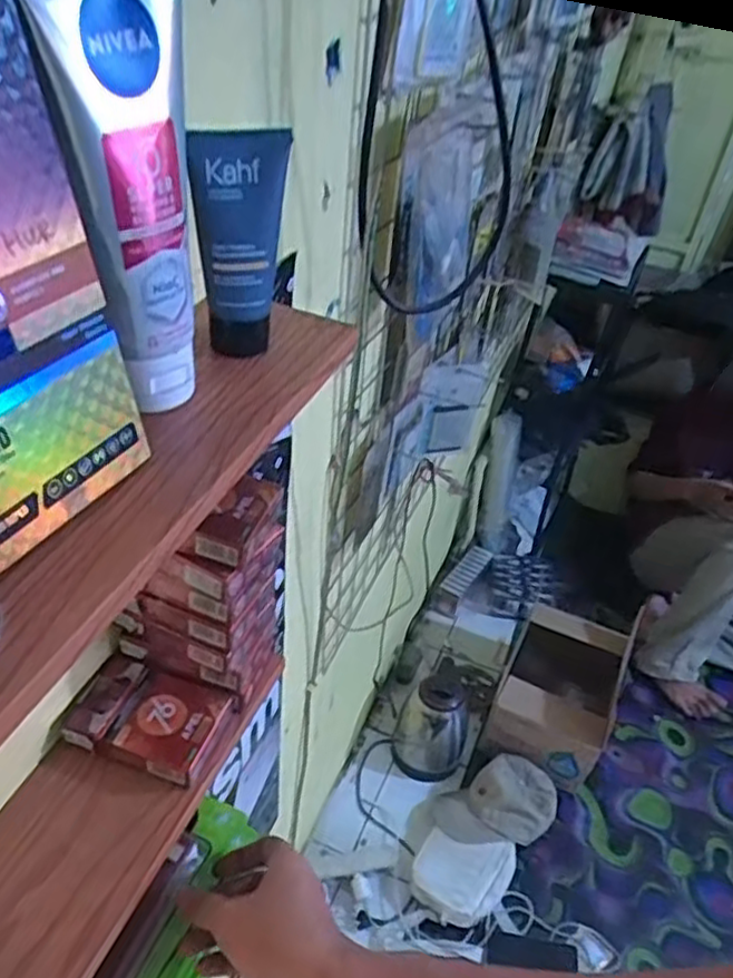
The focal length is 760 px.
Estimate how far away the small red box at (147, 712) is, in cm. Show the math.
Endpoints: (82, 694), (213, 745)
Actual size ~ 8.9 cm
Size in pixels = sqrt((213 - 82)**2 + (745 - 694)**2) = 141 px
Depth = focal length * actual size / size in pixels = 760 * 8.9 / 141 = 48.0 cm
